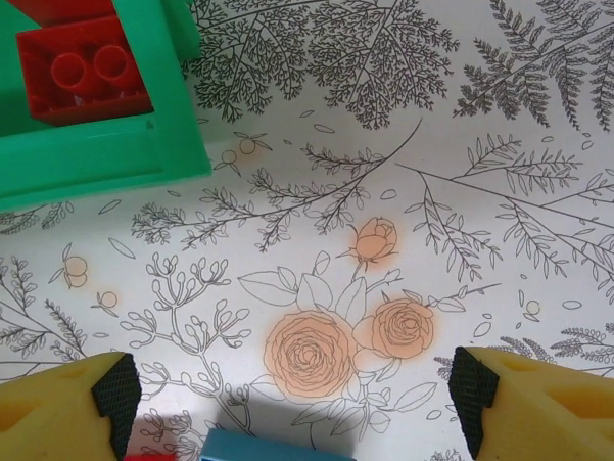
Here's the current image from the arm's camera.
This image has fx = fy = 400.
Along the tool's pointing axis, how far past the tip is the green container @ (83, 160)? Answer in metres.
0.058
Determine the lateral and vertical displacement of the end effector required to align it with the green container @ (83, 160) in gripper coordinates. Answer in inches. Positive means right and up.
-2.7, 1.3
